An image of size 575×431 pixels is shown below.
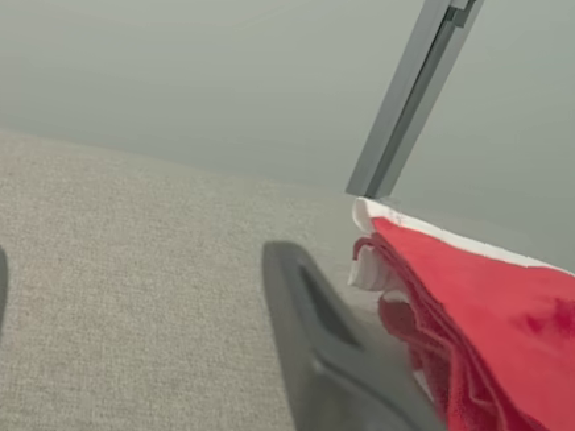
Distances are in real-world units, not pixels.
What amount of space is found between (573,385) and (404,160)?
0.632 metres

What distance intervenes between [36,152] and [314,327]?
408 mm

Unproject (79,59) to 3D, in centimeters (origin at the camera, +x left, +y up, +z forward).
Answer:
(24.4, 18.5, 73.7)

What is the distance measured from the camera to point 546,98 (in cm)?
89.4

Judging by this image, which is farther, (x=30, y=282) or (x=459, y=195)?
(x=459, y=195)

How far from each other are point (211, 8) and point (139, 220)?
433 millimetres

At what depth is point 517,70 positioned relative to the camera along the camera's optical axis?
0.869 metres

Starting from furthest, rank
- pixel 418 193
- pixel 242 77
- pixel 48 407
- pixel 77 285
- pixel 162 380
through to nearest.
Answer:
pixel 418 193 > pixel 242 77 > pixel 77 285 > pixel 162 380 > pixel 48 407

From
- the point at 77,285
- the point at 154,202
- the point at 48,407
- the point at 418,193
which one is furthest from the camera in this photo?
the point at 418,193

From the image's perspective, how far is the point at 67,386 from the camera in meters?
0.251

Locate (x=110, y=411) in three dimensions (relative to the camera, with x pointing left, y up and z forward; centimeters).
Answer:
(7.0, -7.8, 24.8)

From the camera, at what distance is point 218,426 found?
0.261 m

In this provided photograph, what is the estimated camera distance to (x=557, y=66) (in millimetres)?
876

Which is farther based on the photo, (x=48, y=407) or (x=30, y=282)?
(x=30, y=282)

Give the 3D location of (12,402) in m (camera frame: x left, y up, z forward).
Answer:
(0.105, -0.073, 0.235)

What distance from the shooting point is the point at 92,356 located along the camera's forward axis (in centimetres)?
27.0

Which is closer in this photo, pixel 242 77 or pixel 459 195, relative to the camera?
pixel 242 77

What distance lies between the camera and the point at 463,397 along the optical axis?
26.6 cm

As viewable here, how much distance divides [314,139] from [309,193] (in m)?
0.348

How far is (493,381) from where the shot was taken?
0.260 meters

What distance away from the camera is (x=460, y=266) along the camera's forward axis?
1.024 feet

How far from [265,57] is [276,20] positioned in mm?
44

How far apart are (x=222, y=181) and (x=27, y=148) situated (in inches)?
5.74
